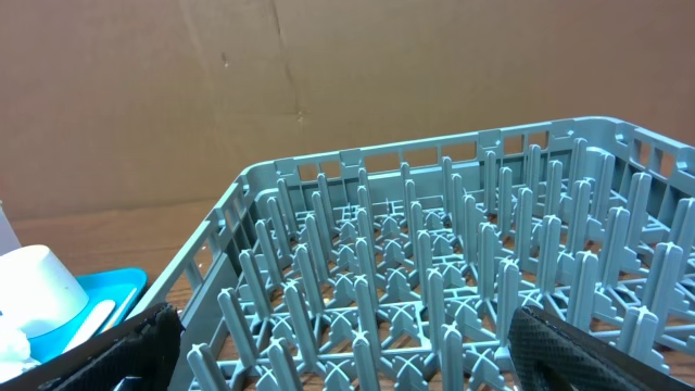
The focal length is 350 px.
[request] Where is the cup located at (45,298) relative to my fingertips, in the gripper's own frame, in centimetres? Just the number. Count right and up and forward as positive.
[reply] -33.1, -19.2, 22.8
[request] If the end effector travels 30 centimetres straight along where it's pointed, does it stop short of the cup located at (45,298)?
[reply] No
